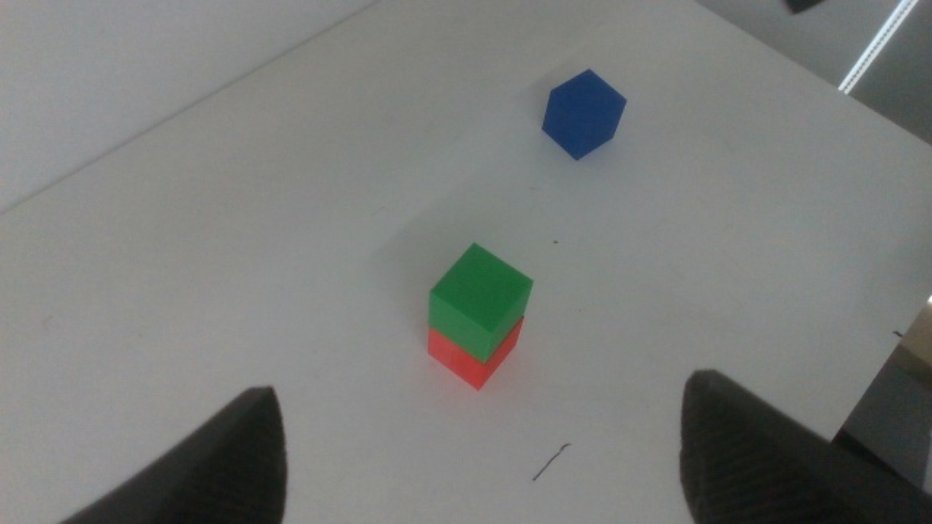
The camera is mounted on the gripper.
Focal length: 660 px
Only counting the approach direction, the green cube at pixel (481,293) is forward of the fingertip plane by 29.0 centimetres.
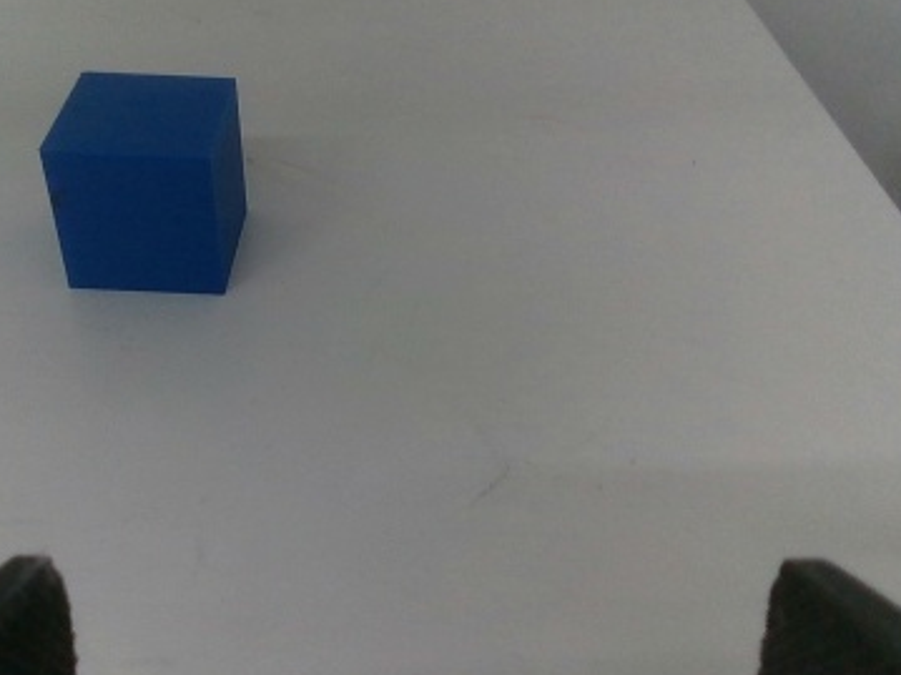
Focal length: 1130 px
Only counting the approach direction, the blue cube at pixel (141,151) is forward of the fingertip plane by 23.2 centimetres.
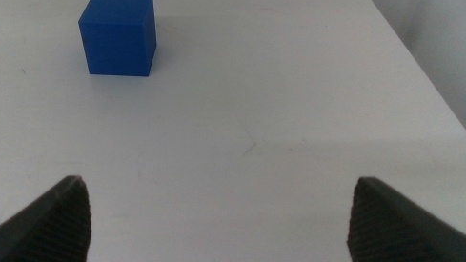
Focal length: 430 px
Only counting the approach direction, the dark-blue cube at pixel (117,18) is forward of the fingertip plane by 23.8 centimetres.
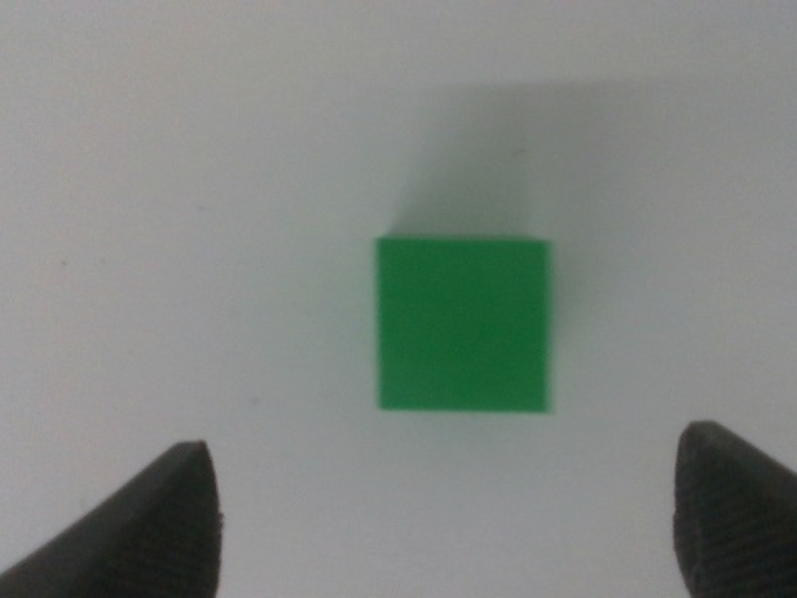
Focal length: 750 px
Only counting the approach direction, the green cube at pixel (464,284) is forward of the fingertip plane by 9.3 centimetres.
